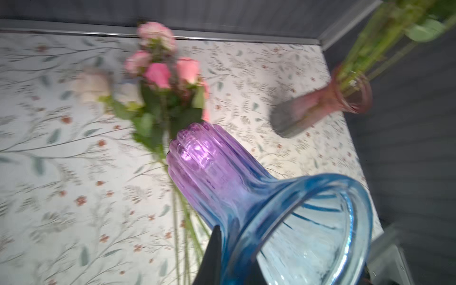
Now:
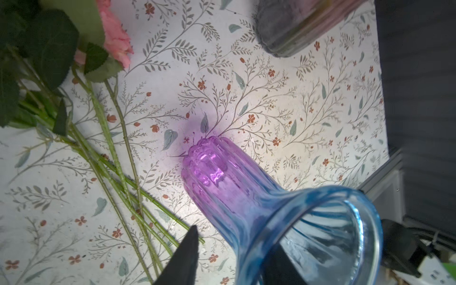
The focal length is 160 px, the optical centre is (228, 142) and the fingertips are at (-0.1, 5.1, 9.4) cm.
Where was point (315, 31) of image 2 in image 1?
[303, 126]
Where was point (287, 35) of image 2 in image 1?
[288, 126]
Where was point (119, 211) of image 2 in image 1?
[176, 217]
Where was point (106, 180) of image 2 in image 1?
[176, 192]
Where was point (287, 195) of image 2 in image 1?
[284, 181]
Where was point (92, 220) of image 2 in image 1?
[157, 219]
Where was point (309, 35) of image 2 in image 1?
[300, 127]
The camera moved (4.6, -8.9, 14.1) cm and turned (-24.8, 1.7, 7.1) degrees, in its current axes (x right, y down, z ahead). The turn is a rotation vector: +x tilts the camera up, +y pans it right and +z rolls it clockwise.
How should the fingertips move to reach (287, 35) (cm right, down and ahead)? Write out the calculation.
In image 1: (288, 126)
Lens distortion: small
Corrected for the turn = (288, 126) rotated by (24.8, -1.7, -7.1) degrees = (284, 40)
Disparity in y = 40 - 35 = 5 px, too small to triangulate
Depth by eye ≈ 23.5 cm
Right of the camera ≈ 8.7 cm
Down from the camera ≈ -14.7 cm
Offset = (right, down, depth) - fingertips = (8.7, -14.7, 23.5) - (-0.1, 5.1, 9.4) = (8.8, -19.8, 14.1) cm
Between the fingers? no
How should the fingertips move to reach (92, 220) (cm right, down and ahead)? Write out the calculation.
In image 1: (157, 219)
Lens distortion: small
Corrected for the turn = (157, 219) rotated by (24.8, -1.7, -7.1) degrees = (164, 152)
Disparity in x = 164 - 92 = 72 px
Pixels from centre = 164 - 228 = -64 px
Depth = (focal length * move right - pixels from centre * move ahead) / disparity = (160 * 4.6 - (-64) * 14.1) / 72 = (736 - (-902.4)) / 72 = 1638.4 / 72 = 22.8 cm
Right of the camera ≈ -19.4 cm
Down from the camera ≈ 10.4 cm
Offset = (right, down, depth) - fingertips = (-19.4, 10.4, 22.8) - (-0.1, 5.1, 9.4) = (-19.3, 5.3, 13.4) cm
Between the fingers? no
